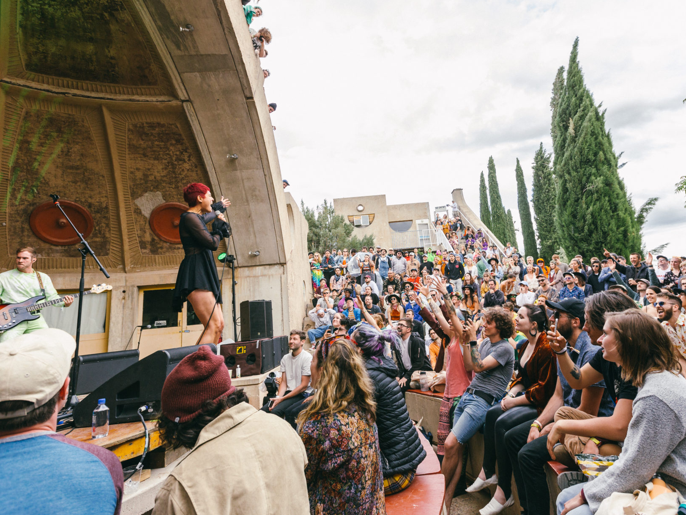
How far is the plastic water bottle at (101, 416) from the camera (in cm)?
313.0
